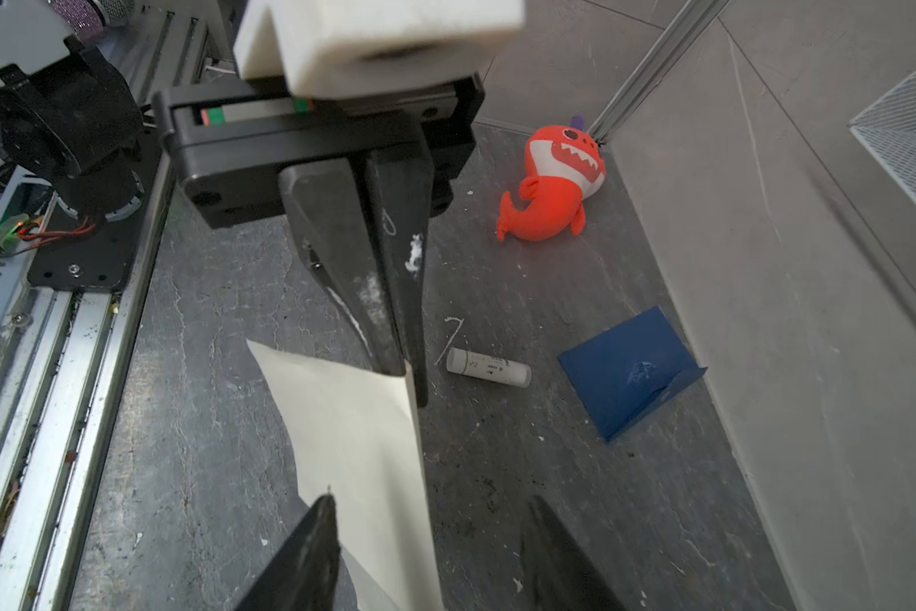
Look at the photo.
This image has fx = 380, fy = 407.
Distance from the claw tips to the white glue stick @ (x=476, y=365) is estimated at 33.4 centimetres.
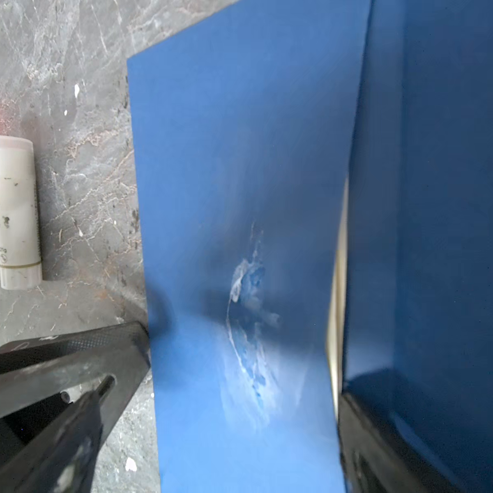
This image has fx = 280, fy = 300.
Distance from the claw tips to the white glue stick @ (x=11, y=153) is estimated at 19.1 centimetres.
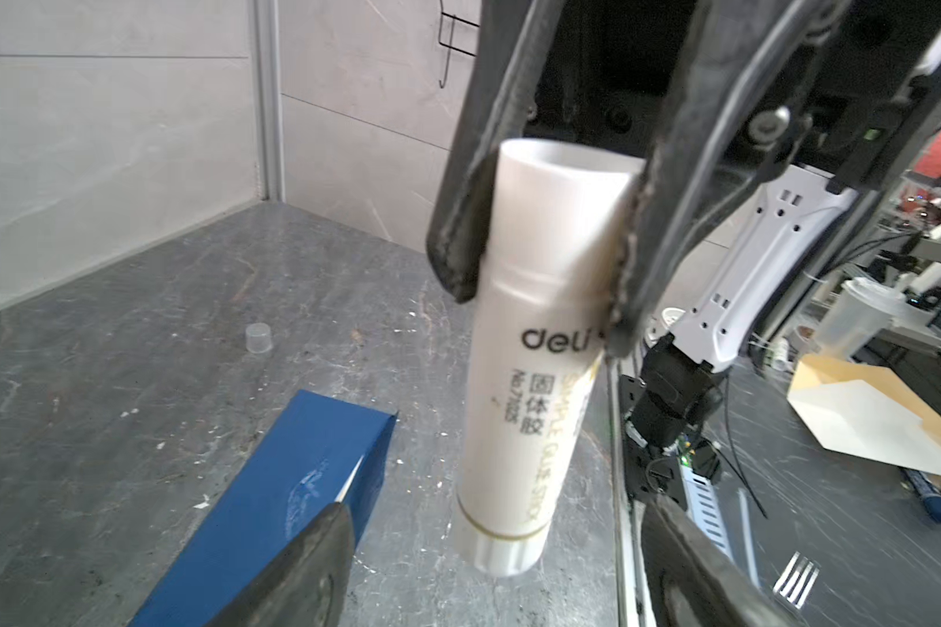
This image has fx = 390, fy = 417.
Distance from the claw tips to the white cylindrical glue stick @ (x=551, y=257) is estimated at 7.0 centimetres.
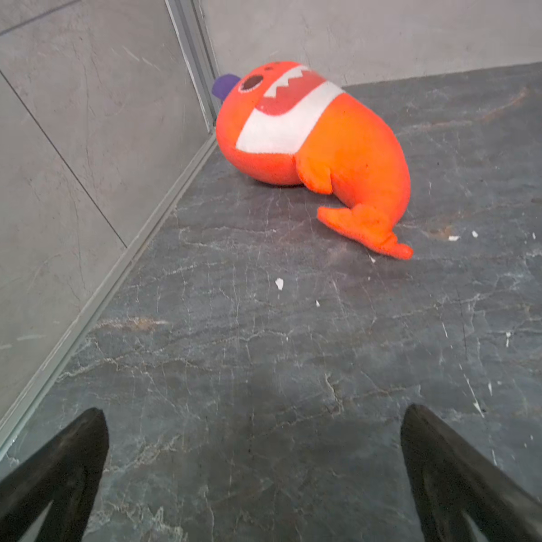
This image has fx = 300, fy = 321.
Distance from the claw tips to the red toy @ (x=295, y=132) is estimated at 21.0 centimetres.
